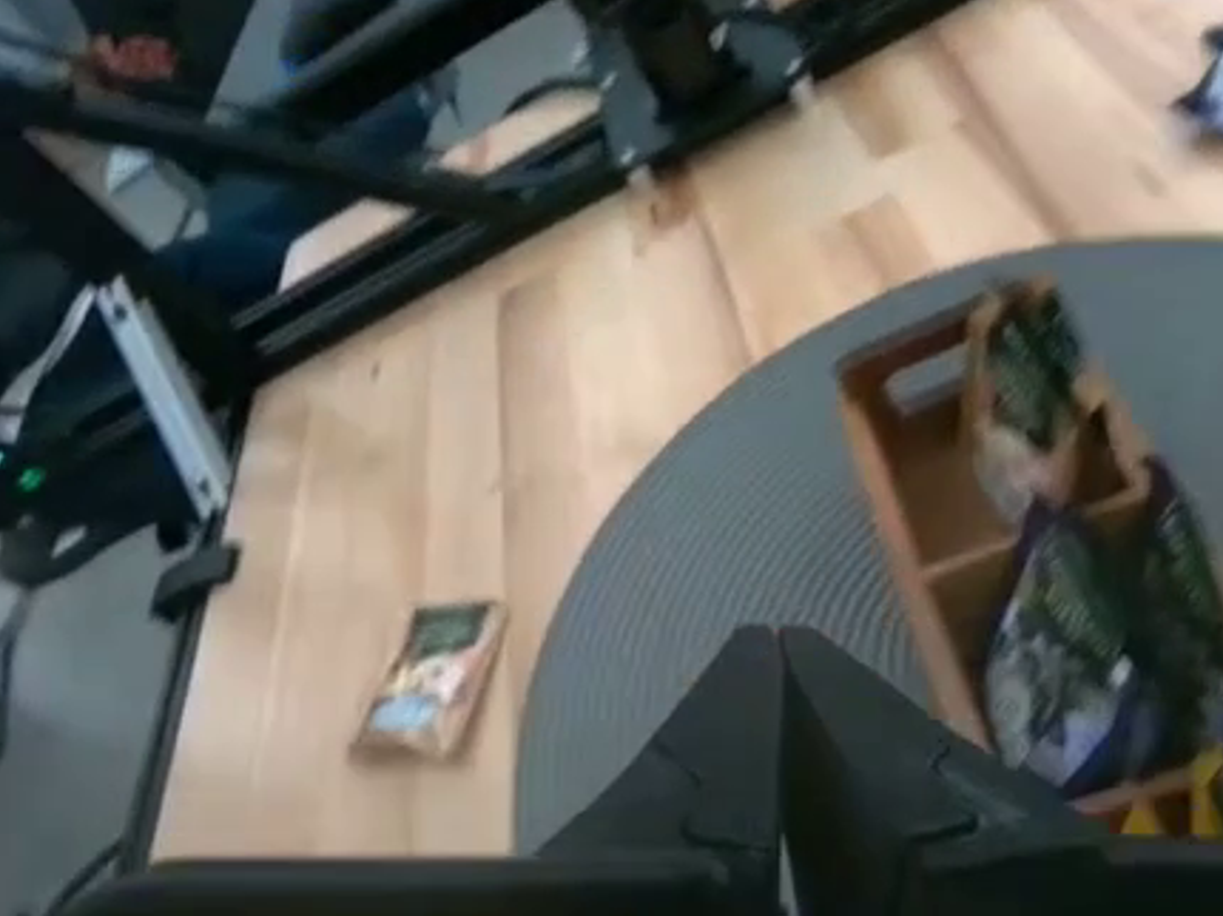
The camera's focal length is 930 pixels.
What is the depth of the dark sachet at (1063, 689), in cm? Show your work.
Actual size: about 6.8 cm
Edges: (1021, 538), (1092, 790)
Size in pixels = sqrt((1092 - 1021)^2 + (790 - 538)^2) = 262 px
Distance from the camera = focal length * actual size / size in pixels = 930 * 6.8 / 262 = 24.1 cm
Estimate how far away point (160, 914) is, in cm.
3.4
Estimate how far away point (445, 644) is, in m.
0.403
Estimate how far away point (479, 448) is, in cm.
48.3
